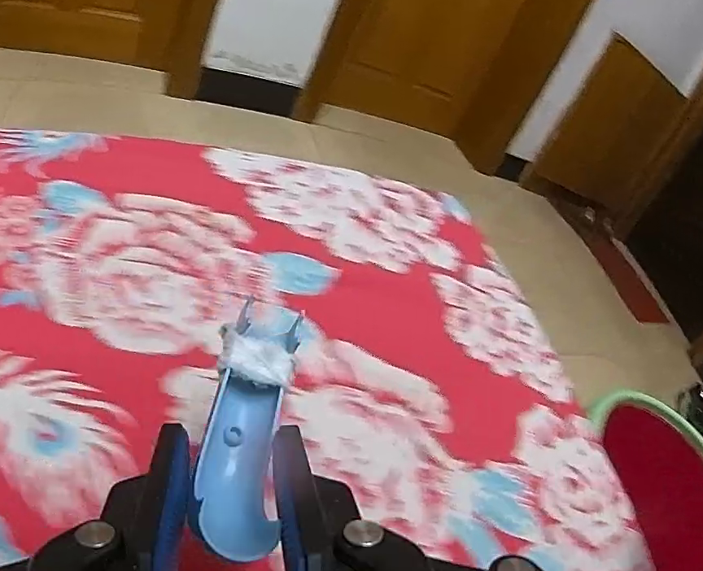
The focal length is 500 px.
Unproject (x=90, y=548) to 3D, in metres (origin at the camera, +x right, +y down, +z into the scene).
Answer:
(-0.038, 0.041, 0.061)

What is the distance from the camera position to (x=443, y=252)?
35.3 centimetres

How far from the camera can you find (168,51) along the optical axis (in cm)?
155.4

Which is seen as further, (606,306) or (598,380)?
(606,306)

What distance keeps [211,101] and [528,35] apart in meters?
1.35

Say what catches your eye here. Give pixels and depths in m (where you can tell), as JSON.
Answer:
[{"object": "red floral tablecloth", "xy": [80, 278], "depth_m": 0.201}, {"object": "bin", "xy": [657, 465]}]

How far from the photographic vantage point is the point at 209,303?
8.87 inches

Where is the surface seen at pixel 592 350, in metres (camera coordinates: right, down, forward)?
(0.830, 0.201, 1.550)

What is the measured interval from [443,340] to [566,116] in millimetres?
2130

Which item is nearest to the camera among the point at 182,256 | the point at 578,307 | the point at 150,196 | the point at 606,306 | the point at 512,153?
the point at 182,256

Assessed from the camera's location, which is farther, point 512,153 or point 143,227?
point 512,153

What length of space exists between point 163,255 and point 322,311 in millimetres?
85

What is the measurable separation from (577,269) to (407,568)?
2.09m

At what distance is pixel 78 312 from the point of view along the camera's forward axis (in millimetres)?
189

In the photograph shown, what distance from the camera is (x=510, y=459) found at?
24.1cm

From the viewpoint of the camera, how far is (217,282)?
0.24 m

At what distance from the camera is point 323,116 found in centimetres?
183.9

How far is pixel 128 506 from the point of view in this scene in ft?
0.25
